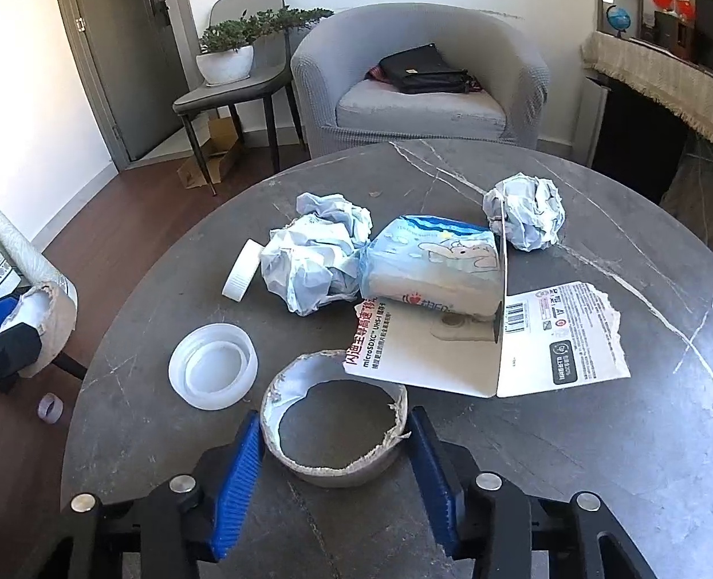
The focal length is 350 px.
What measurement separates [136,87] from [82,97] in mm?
426

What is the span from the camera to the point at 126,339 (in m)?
0.16

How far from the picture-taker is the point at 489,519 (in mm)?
61

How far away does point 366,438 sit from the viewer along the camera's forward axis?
12.2cm

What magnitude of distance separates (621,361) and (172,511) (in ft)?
0.46

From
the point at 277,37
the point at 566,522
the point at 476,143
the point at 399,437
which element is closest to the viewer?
the point at 566,522

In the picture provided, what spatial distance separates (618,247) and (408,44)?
1.28 meters

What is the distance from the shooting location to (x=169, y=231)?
1.20 m

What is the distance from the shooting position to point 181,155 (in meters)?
1.78

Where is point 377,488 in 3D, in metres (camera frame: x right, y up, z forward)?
(0.008, -0.069, 0.108)

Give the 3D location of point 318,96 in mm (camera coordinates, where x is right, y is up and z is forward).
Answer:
(-96, 539, 869)

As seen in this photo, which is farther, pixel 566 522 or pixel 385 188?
pixel 385 188

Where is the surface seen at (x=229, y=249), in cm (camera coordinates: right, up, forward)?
(-7.8, 2.6, 20.8)

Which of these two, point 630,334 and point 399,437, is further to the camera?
point 630,334

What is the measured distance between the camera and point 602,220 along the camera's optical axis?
8.36 inches

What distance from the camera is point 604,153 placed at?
1075mm

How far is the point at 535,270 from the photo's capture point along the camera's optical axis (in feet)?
0.58

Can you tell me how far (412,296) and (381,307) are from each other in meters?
0.01

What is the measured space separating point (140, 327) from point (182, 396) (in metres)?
0.06

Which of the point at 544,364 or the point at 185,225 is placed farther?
the point at 185,225

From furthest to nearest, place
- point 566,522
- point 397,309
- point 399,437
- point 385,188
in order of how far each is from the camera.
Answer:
1. point 385,188
2. point 397,309
3. point 399,437
4. point 566,522

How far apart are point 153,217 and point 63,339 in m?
1.43

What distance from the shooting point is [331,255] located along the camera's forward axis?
6.06 inches
